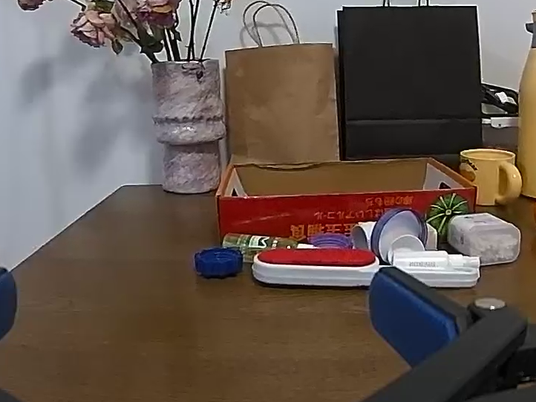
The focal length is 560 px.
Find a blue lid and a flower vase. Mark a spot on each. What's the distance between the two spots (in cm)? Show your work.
Blue lid: at (217, 261), depth ~ 59.9 cm
Flower vase: at (188, 93), depth ~ 98.4 cm
Difference in the image plane ~ 21.5 cm
Depth difference = 98.4 - 59.9 = 38.5 cm
Distance = sqrt(difference in the image plane**2 + depth difference**2) = sqrt(21.5**2 + 38.5**2) = 44.1 cm
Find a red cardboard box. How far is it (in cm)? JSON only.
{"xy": [319, 198], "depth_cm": 66.3}
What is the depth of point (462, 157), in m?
0.834
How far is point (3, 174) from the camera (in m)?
1.212
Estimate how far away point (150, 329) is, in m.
0.484
